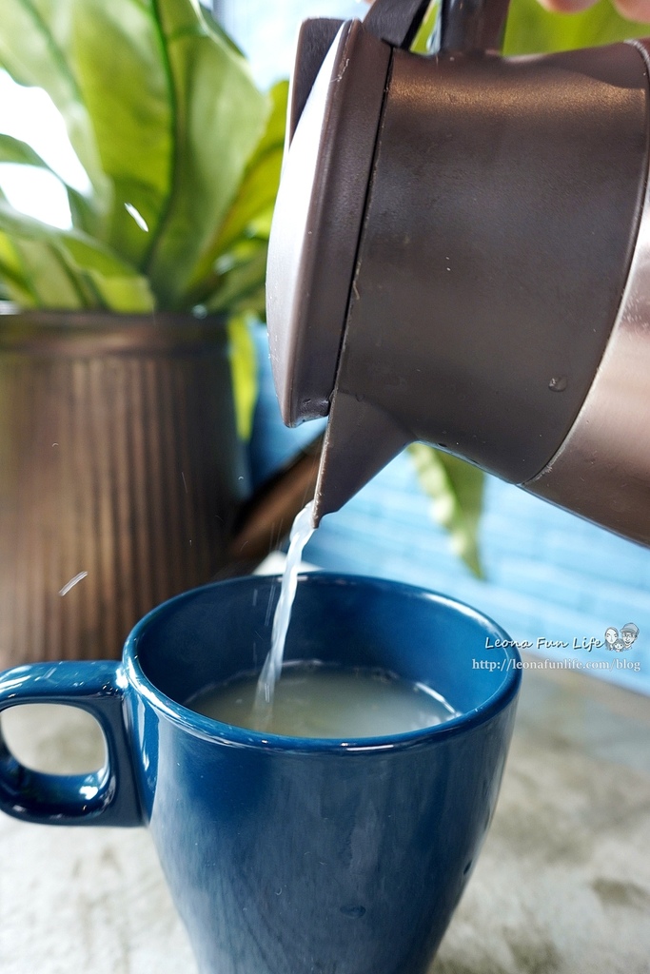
I need to know: is the kettle lid located at 322,210 over 20 cm from the camera? Answer: yep
Straight-line distance, the kettle lid located at 322,210 to the mug rim located at 321,745, in cm? Reply in plain English. Answer: They're about 11.3 cm apart.
How far is the mug rim located at 321,745 from me, looking through this camera, in cm? Reply in plain English. Answer: Looks like 26.1 cm.
How far away from the viewer does the point at 396,415 sit, in cm? Reply in plain English. Answer: Somewhere near 26.9 cm.
how far away is the kettle spout located at 354,450 from the point at 211,689
Answer in cm. Reply in plain English. Answer: roughly 11.4 cm
distance from the point at 540,124 to the point at 396,415, in cm? Reply in plain English. Answer: Around 6.9 cm.
